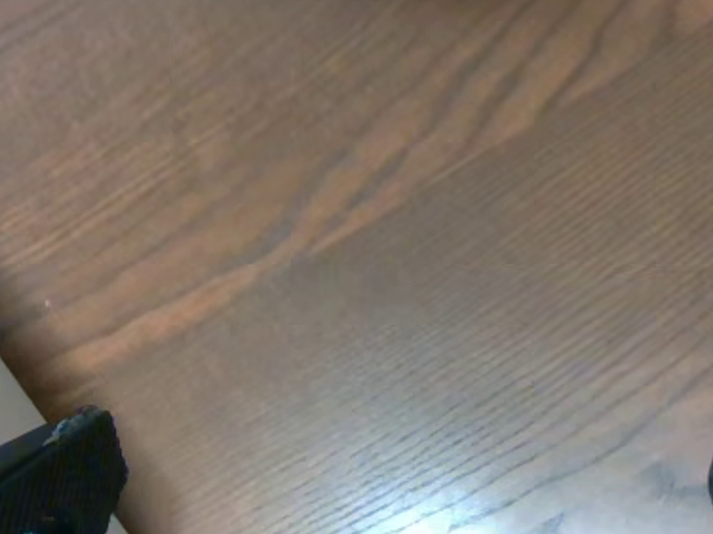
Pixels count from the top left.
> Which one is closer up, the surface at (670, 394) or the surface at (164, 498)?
surface at (670, 394)
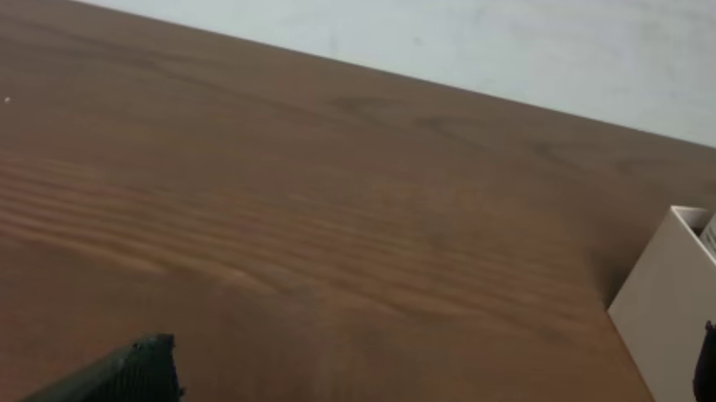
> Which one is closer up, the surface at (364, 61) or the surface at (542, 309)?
surface at (542, 309)
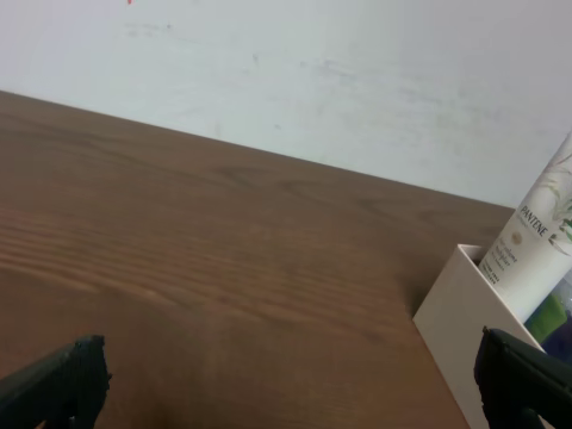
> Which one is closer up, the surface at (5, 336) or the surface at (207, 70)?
surface at (5, 336)
